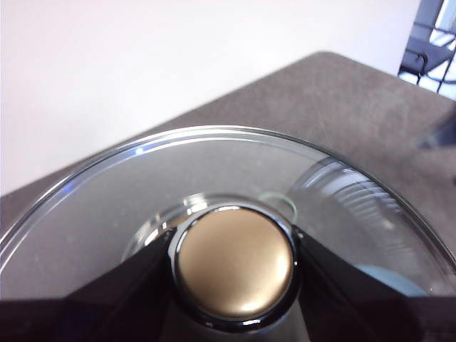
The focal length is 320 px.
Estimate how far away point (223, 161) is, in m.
0.201
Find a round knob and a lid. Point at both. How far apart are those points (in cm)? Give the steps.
Round knob: at (235, 256), depth ~ 9.9 cm
Lid: at (141, 188), depth ~ 19.1 cm
Offset in the image plane ~ 5.7 cm
Depth offset = 19.1 - 9.9 = 9.2 cm
Straight-line distance = sqrt(offset in the image plane**2 + depth offset**2) = sqrt(5.7**2 + 9.2**2) = 10.8 cm
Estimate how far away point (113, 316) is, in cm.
7.4
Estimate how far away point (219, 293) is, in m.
0.092
